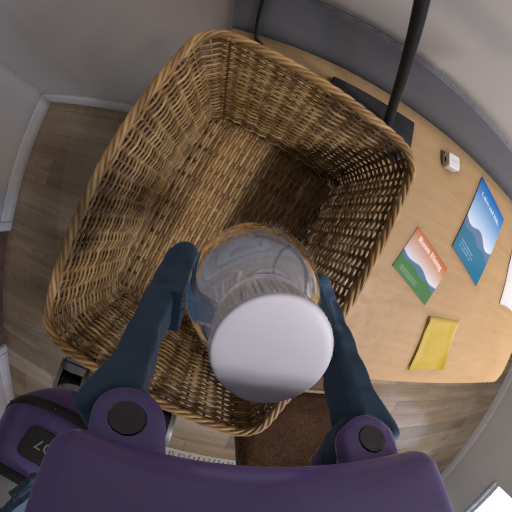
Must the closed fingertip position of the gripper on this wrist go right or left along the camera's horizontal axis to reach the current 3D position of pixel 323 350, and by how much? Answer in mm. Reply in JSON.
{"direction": "right", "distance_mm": 20}

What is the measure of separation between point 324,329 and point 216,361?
0.026 m

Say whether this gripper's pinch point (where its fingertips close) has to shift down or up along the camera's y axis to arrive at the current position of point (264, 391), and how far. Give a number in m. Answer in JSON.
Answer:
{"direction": "down", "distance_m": 0.019}

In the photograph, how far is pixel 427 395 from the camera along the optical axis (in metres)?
1.472

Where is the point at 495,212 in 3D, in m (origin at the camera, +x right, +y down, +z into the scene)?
(0.674, -0.122, 0.478)

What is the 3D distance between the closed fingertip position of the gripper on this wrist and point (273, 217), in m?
0.281

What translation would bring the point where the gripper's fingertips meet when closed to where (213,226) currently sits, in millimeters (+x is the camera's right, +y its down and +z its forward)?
(-63, -61, 258)

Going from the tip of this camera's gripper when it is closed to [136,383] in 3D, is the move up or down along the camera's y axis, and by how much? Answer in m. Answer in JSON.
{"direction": "down", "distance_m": 0.019}

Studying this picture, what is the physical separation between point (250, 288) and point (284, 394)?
0.029 meters

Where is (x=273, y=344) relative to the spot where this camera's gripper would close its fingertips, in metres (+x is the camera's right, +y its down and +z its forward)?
(0.008, 0.006, -0.079)

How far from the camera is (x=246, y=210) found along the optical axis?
39.6 cm

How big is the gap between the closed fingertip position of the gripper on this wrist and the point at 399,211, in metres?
0.183

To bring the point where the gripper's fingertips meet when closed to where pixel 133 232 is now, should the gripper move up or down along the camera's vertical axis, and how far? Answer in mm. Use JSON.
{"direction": "up", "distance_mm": 49}

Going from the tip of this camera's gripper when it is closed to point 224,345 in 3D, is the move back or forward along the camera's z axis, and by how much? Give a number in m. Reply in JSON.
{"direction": "back", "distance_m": 0.081}

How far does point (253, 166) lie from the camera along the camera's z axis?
0.391 metres

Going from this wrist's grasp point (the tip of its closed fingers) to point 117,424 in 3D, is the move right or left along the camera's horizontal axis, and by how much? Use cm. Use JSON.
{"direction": "left", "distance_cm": 2.6}

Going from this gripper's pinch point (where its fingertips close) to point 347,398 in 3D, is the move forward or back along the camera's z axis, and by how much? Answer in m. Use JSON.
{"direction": "back", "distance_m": 0.063}

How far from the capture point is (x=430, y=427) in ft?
5.109

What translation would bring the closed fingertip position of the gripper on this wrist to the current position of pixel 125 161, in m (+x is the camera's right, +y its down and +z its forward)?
(-0.127, -0.109, 0.083)
